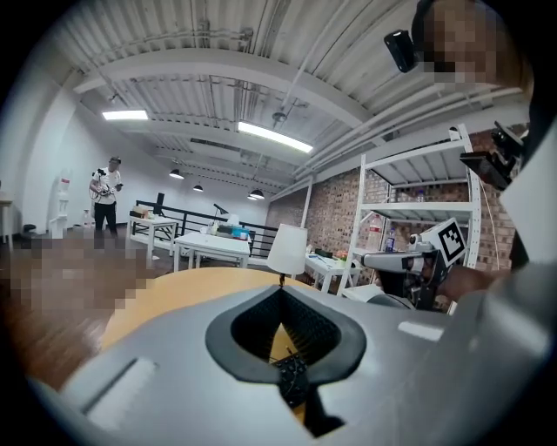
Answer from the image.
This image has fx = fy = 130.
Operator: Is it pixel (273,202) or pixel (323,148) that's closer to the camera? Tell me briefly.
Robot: Pixel (323,148) sits closer.
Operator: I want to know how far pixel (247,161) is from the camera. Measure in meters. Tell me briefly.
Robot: 3.52 m from the camera.
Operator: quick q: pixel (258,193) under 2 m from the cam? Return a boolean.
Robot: false
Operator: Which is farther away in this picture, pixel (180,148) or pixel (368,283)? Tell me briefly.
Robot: Pixel (180,148) lies farther out.
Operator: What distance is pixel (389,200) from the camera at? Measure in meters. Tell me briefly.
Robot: Its depth is about 1.36 m.
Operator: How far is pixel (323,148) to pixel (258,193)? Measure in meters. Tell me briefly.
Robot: roughly 2.45 m
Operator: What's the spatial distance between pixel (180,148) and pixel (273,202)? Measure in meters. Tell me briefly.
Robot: Straight line: 4.19 m.
